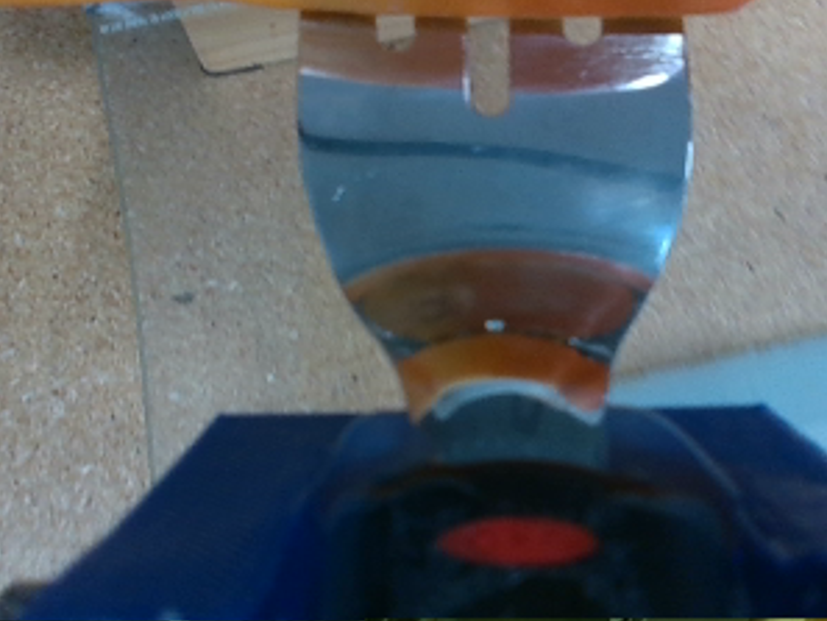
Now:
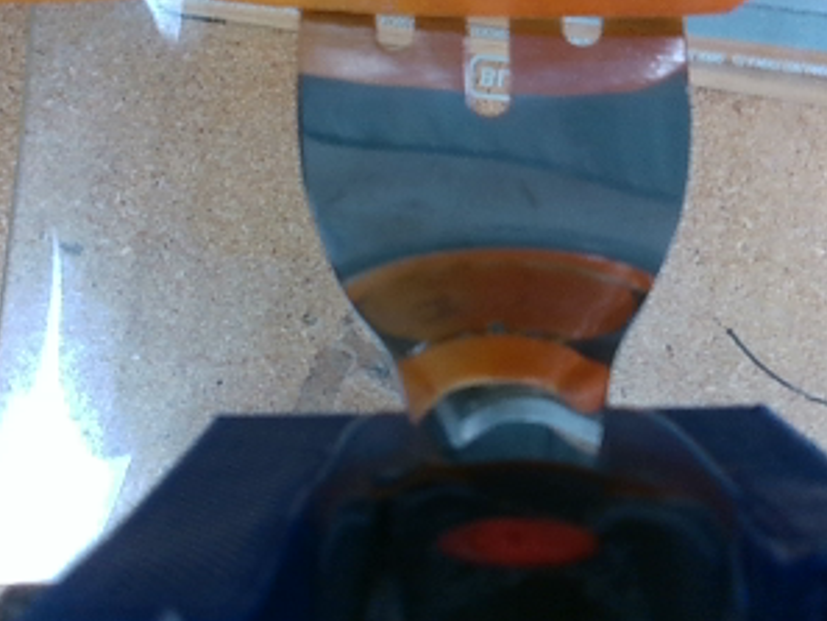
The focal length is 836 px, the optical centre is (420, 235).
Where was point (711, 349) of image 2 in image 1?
[816, 201]
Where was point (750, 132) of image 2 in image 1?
[770, 3]
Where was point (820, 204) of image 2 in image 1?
out of view
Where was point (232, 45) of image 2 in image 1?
[274, 83]
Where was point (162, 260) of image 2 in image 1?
[268, 283]
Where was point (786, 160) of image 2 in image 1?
[814, 15]
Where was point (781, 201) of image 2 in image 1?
[825, 52]
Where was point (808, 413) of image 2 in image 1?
out of view
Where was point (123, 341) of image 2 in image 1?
[255, 367]
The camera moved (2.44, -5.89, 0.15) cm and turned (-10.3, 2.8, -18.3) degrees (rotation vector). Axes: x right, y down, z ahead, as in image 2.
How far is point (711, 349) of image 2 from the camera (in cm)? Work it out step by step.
Same point in image 1: (816, 201)
Lens distortion: small
Corrected for the turn = (816, 201) rotated by (10.3, -2.8, 18.3) degrees = (786, 173)
Disparity in y = 173 - 349 = -176 px
Pixels from centre = 173 - 235 = -62 px
Depth = (focal length * move down - pixels from centre * move ahead) / disparity = (836 * (-5.89) - (-62) * 0.15) / (-176) = (-4924.04 - (-9.3)) / (-176) = -4914.74 / (-176) = 27.9 cm
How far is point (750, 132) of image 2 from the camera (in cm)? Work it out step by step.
Same point in image 1: (770, 3)
Lens distortion: too large to triangulate
Depth: about 29.5 cm
